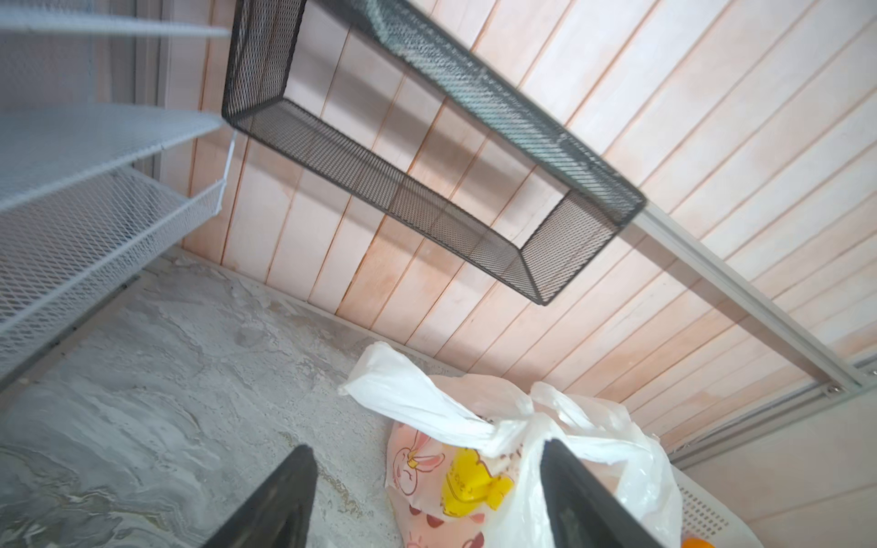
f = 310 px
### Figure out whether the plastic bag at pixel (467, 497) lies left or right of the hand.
right

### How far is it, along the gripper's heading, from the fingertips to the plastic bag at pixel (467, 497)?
9.6 cm

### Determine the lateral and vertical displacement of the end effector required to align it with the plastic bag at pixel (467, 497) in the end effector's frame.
3.2 cm to the right, 18.9 cm down

